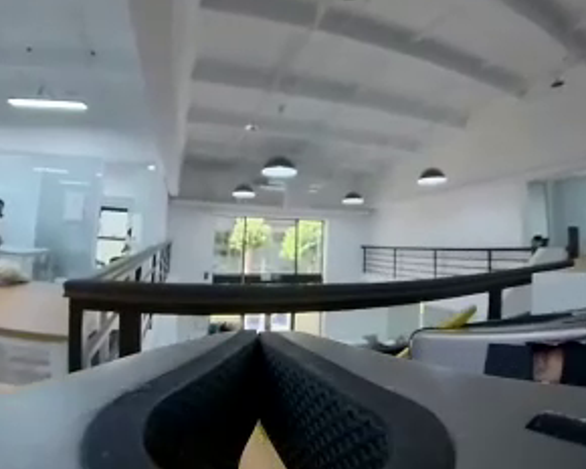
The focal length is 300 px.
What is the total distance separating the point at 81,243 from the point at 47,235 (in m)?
0.601

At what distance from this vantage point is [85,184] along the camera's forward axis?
14.883 ft

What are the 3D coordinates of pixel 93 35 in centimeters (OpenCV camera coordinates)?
(-268.9, -268.2, 304.6)

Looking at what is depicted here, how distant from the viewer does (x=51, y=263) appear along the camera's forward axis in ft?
13.519

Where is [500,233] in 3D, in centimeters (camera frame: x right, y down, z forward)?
(404.2, 9.1, 555.4)

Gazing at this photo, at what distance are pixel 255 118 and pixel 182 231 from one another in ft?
9.514

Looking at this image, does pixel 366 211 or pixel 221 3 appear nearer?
pixel 221 3

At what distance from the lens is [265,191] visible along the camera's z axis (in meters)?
6.891

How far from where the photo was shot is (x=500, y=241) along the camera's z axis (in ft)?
18.222

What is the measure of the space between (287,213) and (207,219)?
184.7 centimetres

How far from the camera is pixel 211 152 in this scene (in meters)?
6.373

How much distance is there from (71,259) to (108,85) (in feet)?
10.499

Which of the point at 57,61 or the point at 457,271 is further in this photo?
the point at 457,271

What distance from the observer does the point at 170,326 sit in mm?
3459

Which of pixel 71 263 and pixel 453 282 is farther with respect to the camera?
pixel 71 263

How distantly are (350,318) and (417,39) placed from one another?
5702 mm

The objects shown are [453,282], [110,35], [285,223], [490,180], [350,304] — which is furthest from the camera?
[285,223]

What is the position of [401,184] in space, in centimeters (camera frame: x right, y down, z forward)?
(245.9, -106.7, 676.0)

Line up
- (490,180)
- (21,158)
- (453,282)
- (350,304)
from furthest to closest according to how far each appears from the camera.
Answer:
1. (490,180)
2. (21,158)
3. (453,282)
4. (350,304)

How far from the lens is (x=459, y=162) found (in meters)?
5.876

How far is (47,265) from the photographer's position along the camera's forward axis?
407.9cm

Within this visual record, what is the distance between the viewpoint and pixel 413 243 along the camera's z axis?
6.753m

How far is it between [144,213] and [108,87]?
2476 millimetres
